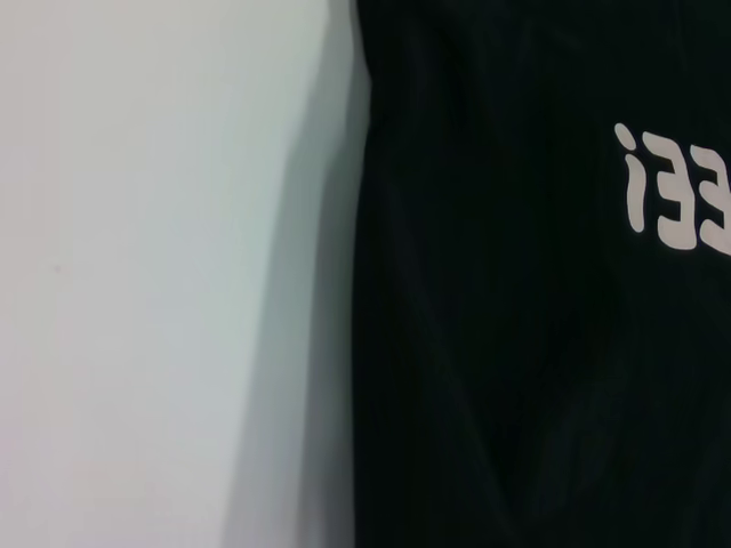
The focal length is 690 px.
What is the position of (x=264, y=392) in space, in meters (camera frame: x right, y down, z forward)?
(-0.024, 0.029, 0.176)

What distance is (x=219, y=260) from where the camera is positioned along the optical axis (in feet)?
0.579

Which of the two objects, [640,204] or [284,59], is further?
[640,204]

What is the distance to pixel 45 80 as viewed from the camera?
6.30 inches

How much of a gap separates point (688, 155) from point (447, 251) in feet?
0.570

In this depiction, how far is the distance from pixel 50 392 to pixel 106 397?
12 millimetres

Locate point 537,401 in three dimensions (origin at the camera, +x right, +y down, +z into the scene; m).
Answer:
(0.056, 0.039, 0.219)

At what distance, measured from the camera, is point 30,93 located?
0.157m

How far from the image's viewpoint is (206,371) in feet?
0.552

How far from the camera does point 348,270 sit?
0.201 meters

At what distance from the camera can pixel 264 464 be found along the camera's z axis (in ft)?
0.566

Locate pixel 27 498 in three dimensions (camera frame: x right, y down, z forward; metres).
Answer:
(-0.066, 0.044, 0.141)

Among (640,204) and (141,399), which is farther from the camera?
(640,204)

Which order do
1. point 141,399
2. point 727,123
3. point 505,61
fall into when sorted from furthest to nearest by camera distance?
point 727,123 → point 505,61 → point 141,399

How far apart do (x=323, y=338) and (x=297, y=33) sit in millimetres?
91

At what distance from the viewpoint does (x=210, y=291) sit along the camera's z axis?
6.82 inches

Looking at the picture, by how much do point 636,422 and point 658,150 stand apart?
128 millimetres

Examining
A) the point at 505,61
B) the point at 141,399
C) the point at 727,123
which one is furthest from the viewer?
the point at 727,123

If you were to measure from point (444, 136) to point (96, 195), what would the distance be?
0.112 m

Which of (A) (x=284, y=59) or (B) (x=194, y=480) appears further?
(A) (x=284, y=59)

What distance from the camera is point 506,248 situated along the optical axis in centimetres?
23.5

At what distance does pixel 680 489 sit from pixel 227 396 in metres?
0.185

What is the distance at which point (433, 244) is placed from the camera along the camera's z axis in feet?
0.698
